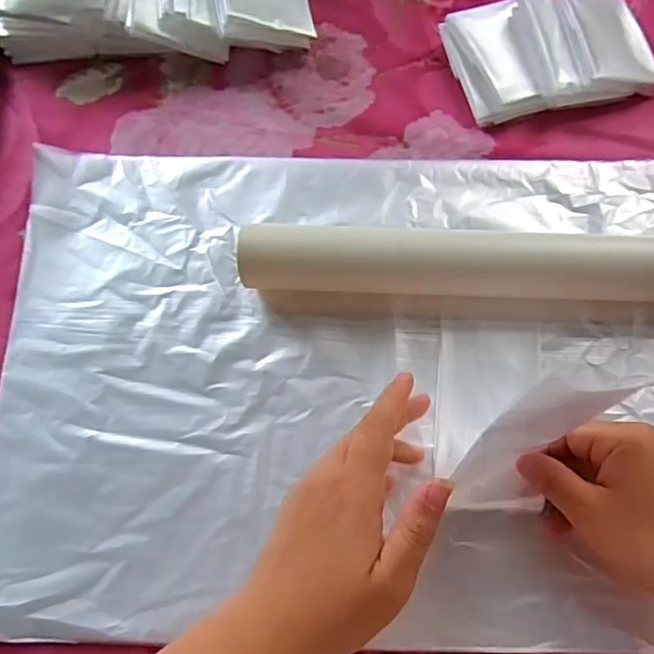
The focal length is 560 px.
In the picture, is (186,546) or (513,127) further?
(513,127)

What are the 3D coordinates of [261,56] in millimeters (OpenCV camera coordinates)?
(-44, -196, 434)

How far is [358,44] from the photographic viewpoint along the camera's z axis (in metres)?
0.43

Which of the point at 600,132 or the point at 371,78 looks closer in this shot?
the point at 600,132

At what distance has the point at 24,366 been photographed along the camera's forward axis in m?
0.38

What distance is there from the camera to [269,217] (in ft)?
1.26

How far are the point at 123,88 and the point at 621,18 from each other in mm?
361

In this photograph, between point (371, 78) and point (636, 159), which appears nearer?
point (636, 159)

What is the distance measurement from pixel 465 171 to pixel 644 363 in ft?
0.57

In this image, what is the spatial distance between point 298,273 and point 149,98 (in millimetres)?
188

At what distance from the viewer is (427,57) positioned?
418 millimetres

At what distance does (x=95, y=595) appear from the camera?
0.32 meters

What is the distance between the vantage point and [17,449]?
357 mm

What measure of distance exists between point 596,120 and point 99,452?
0.39 meters

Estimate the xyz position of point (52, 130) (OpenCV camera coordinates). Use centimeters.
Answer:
(-18.9, -13.6, 43.5)

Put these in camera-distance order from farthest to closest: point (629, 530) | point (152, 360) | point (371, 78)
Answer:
point (371, 78)
point (152, 360)
point (629, 530)

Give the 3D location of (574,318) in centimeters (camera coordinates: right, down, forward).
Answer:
(15.5, -0.5, 33.4)

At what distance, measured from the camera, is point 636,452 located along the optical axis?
9.63 inches

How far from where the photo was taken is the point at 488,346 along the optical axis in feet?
1.10

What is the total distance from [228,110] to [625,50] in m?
0.28

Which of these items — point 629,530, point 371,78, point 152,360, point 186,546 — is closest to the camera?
point 629,530

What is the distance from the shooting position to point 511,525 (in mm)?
303

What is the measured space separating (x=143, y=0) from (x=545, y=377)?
37.1 cm
